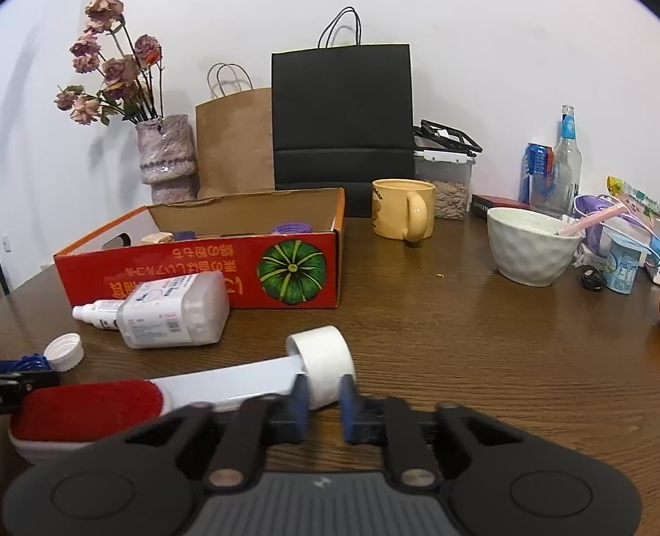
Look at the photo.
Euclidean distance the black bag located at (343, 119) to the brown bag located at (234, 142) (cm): 23.5
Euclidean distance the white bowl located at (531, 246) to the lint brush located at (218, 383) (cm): 30.5
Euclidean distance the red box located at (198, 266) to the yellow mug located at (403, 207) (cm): 28.0
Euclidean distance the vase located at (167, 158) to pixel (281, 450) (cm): 65.3
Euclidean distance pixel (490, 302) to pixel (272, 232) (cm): 28.4
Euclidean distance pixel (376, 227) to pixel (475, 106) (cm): 36.7
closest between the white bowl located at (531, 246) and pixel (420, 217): white bowl located at (531, 246)
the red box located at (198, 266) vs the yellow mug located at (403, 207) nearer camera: red box
